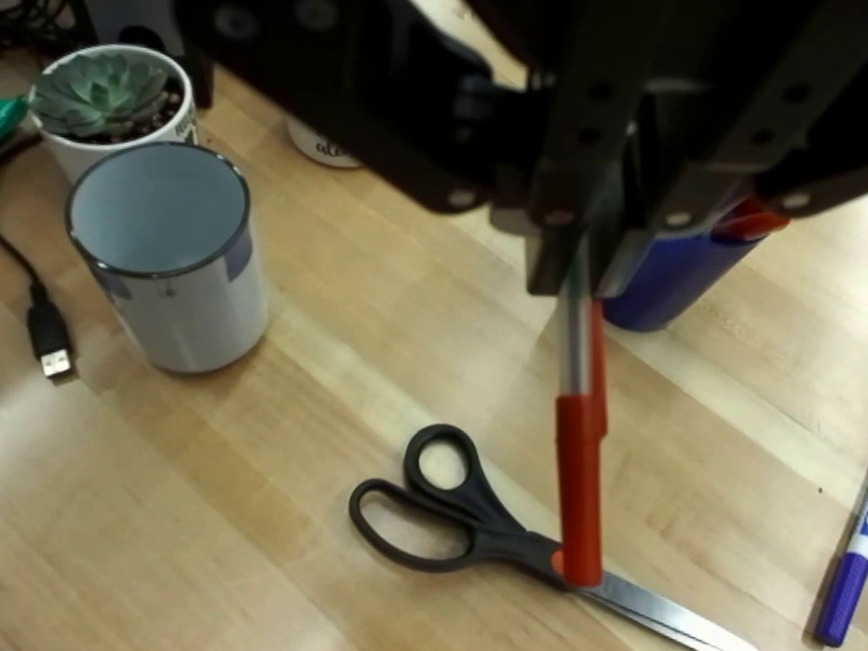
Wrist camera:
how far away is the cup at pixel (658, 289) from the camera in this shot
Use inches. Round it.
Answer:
15
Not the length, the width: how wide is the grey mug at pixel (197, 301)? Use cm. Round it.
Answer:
8
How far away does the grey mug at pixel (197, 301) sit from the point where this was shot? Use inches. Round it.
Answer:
12
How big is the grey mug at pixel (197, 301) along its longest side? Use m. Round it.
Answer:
0.12
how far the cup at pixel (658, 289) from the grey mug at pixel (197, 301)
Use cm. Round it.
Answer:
24
